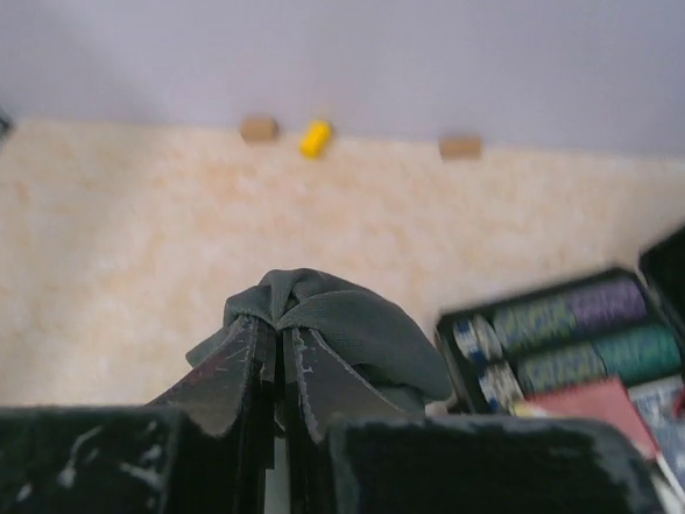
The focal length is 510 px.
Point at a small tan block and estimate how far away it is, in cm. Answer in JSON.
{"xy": [259, 128], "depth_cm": 75.1}
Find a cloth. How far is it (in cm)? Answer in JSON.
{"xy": [303, 297], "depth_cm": 13.8}
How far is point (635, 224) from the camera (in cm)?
59.3
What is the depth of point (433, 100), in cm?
65.2
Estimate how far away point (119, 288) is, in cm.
66.6
